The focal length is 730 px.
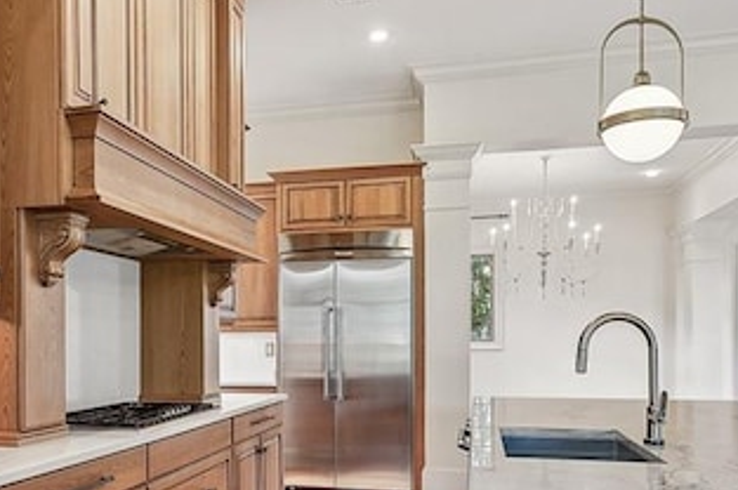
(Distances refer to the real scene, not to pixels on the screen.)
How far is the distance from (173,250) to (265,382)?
7.58 feet

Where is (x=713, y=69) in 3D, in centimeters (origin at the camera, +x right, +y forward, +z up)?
(205, 484, 102)

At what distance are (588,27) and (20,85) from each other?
3.38m

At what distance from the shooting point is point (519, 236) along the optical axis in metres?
8.51

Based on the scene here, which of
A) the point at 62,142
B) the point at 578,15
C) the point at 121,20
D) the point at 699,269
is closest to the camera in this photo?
the point at 62,142

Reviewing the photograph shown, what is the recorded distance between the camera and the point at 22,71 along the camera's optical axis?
2.19 metres

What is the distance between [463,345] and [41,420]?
11.0 ft

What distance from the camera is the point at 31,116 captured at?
7.13ft

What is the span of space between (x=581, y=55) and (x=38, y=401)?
3.99 m

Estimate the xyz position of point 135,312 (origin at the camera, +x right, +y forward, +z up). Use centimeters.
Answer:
(-114, 341, -33)

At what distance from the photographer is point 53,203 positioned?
2144mm

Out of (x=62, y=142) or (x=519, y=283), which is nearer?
(x=62, y=142)

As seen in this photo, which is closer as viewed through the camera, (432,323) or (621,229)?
(432,323)

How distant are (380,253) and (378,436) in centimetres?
132

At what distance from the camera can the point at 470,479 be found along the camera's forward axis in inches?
60.6

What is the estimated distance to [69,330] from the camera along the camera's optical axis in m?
2.82

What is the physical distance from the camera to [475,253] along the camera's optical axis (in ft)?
27.9

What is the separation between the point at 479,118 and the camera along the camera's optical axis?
5.08m

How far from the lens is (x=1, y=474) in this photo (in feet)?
5.03

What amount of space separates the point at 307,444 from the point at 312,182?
75.9 inches

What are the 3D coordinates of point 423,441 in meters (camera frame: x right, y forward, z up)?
(0.38, 5.07, -1.40)

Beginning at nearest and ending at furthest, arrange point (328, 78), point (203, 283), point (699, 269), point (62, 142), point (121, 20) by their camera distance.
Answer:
point (62, 142) → point (121, 20) → point (203, 283) → point (328, 78) → point (699, 269)

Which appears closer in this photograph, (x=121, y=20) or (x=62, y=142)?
(x=62, y=142)
